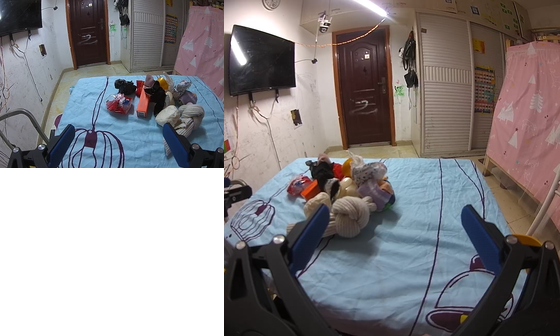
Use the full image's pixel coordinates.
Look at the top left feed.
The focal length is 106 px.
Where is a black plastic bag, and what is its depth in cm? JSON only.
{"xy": [124, 85], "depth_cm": 30.2}
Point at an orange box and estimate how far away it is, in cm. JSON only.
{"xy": [143, 104], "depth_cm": 25.1}
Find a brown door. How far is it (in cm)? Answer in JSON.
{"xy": [88, 29], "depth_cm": 194.6}
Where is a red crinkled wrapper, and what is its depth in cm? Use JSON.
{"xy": [119, 104], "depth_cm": 25.5}
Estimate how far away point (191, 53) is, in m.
1.243
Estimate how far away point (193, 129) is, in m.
0.187
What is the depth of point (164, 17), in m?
1.516
